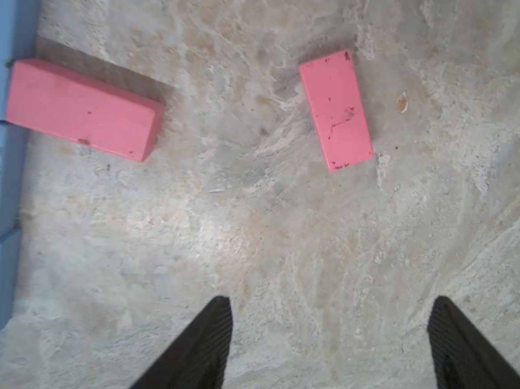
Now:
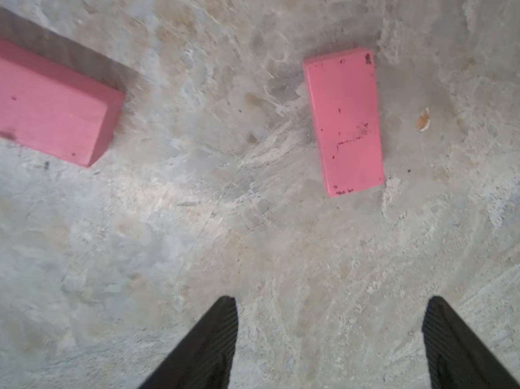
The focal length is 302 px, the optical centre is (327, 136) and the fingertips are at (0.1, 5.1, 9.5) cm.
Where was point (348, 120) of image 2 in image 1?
[337, 106]
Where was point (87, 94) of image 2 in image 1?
[140, 105]
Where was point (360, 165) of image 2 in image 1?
[352, 143]
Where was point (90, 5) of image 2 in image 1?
[138, 41]
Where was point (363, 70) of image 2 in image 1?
[344, 65]
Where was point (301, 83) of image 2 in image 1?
[298, 83]
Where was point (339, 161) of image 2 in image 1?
[334, 141]
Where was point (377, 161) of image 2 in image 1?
[366, 137]
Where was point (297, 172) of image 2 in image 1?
[302, 157]
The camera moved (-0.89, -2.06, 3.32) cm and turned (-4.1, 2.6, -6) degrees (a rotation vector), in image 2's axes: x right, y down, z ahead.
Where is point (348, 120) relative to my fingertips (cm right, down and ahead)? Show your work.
Same point in image 1: (337, 106)
Lens distortion: small
With the camera's turn undone = (337, 106) rotated by (4.1, -2.6, 6) degrees = (328, 85)
Shift in y = 85 - 120 = -35 px
Pixels from centre = 85 - 136 = -51 px
Depth = (focal length * move down - pixels from centre * move ahead) / shift = (302 * (-2.06) - (-51) * 3.32) / (-35) = (-622.12 - (-169.32)) / (-35) = -452.8 / (-35) = 12.9 cm
Right of the camera = (x - centre x) * depth / focal length = (348 - 327) * 12.9 / 302 = 0.9 cm
Down from the camera = (y - centre y) * depth / focal length = (120 - 136) * 12.9 / 302 = -0.7 cm
From the fingertips = (right, down, depth) - fingertips = (0.9, -0.7, 12.9) - (0.1, 5.1, 9.5) = (0.8, -5.8, 3.4) cm
If I closed now, would that point be between the fingertips? no
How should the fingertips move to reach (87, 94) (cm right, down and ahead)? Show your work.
Same point in image 1: (140, 105)
Lens distortion: small
With the camera's turn undone = (140, 105) rotated by (4.1, -2.6, 6) degrees = (124, 61)
Shift in x = 124 - 87 = 37 px
Pixels from centre = 124 - 327 = -203 px
Depth = (focal length * move right - pixels from centre * move ahead) / shift = (302 * (-0.89) - (-203) * 3.32) / 37 = (-268.78 - (-673.96)) / 37 = 405.18 / 37 = 11.0 cm
Right of the camera = (x - centre x) * depth / focal length = (87 - 327) * 11.0 / 302 = -8.7 cm
Down from the camera = (y - centre y) * depth / focal length = (94 - 136) * 11.0 / 302 = -1.5 cm
From the fingertips = (right, down, depth) - fingertips = (-8.7, -1.5, 11.0) - (0.1, 5.1, 9.5) = (-8.8, -6.6, 1.5) cm
If I closed now, would that point be between the fingertips? no
